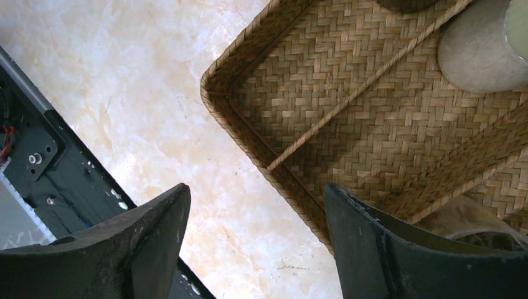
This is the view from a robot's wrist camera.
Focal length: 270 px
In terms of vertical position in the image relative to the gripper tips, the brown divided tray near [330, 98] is further up.
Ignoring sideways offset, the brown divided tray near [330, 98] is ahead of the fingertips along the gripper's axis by 10cm.
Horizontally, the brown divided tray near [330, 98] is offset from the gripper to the right.
